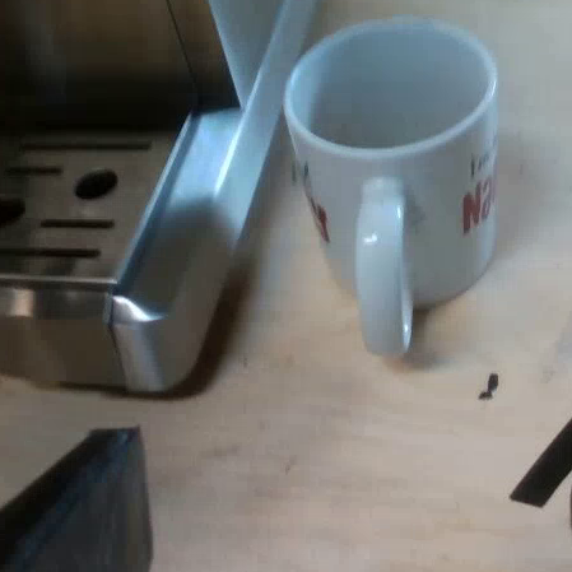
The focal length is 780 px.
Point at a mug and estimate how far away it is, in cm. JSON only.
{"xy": [395, 152], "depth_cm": 27.3}
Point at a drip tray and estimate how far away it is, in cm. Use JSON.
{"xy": [38, 217], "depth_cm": 33.0}
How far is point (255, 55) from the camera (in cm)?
38.2
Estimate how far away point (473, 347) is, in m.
0.326
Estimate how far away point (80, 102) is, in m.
0.377
